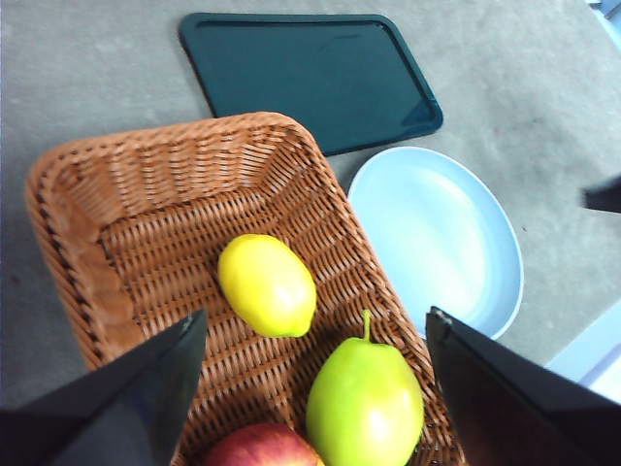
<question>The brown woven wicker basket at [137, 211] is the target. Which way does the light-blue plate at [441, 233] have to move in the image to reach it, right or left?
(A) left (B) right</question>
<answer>A</answer>
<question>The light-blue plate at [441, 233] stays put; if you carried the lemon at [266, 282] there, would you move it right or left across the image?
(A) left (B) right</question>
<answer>B</answer>
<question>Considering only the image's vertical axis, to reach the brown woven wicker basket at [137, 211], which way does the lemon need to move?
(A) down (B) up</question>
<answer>B</answer>
